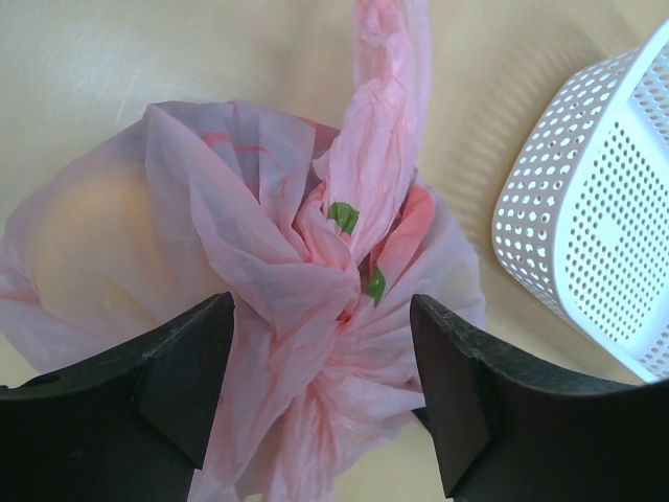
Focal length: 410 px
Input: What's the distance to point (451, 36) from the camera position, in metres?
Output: around 0.289 m
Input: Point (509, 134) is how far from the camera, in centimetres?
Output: around 32.8 cm
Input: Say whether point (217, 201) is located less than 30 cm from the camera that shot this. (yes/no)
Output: yes
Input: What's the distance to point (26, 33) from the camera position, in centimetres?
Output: around 19.5 cm
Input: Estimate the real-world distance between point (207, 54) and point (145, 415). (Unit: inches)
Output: around 8.2 in
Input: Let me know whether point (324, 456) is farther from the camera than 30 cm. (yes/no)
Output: no
